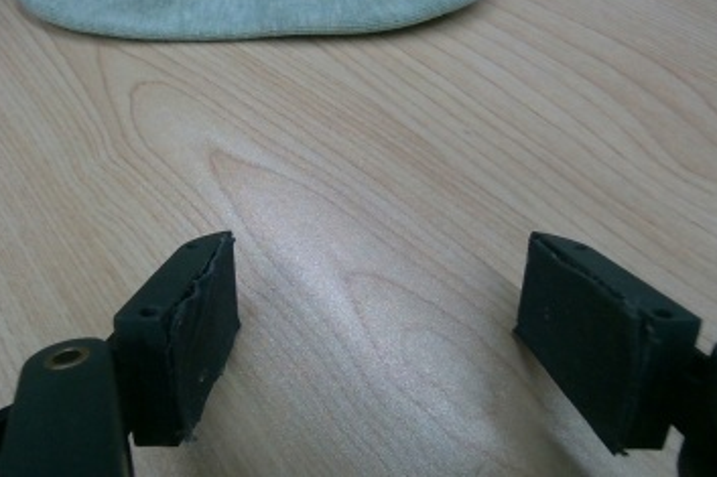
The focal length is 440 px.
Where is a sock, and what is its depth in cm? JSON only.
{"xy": [133, 15], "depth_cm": 16.0}
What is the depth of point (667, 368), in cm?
6.1
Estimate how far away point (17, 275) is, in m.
0.113
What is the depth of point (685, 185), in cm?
12.3
